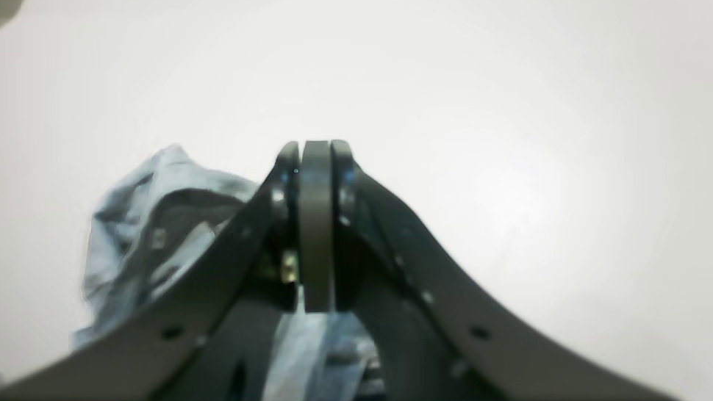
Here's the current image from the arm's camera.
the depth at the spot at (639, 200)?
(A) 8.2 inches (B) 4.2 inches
A
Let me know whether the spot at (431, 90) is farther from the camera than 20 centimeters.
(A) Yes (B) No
A
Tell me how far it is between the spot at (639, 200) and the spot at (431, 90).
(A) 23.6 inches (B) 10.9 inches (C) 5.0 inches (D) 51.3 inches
C
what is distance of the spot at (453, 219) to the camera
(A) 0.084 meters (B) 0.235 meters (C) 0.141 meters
B
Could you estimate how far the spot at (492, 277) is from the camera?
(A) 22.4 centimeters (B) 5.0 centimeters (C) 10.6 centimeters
A
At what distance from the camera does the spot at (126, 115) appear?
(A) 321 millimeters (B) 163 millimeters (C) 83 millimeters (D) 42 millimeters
A
